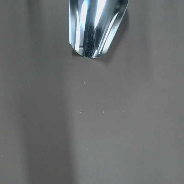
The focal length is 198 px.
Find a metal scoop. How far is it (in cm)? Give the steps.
Position in the image: (94, 25)
Edge pixels: (68, 29), (117, 29)
Apparent span = 117 - 68 = 49 px
Physical span: about 8.3 cm
Distance from the camera = focal length * physical span / apparent span = 198 * 8.3 / 49 = 33.5 cm
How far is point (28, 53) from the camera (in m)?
0.363
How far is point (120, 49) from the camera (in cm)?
35.8
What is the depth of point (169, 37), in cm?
35.4
